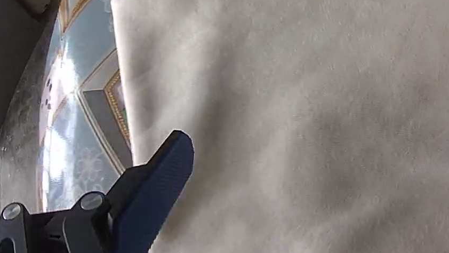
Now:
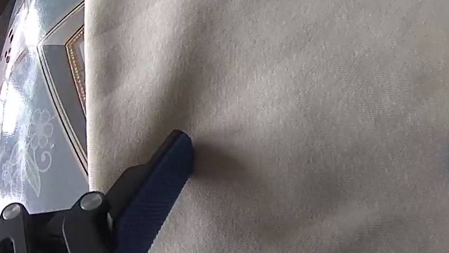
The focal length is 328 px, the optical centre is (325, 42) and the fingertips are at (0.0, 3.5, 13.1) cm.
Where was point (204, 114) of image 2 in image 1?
[233, 135]
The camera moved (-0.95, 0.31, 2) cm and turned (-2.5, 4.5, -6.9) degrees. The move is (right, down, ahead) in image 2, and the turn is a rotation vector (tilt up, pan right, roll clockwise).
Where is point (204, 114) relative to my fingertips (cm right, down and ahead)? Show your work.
In image 1: (233, 135)
Lens distortion: too large to triangulate
Depth by eye: about 11.5 cm
Right of the camera: about -4.5 cm
Down from the camera: about 2.7 cm
From the fingertips = (right, down, depth) - fingertips = (-4.5, 2.7, 11.5) - (0.0, 3.5, 13.1) = (-4.5, -0.8, -1.6) cm
Is that point where the fingertips would close? maybe
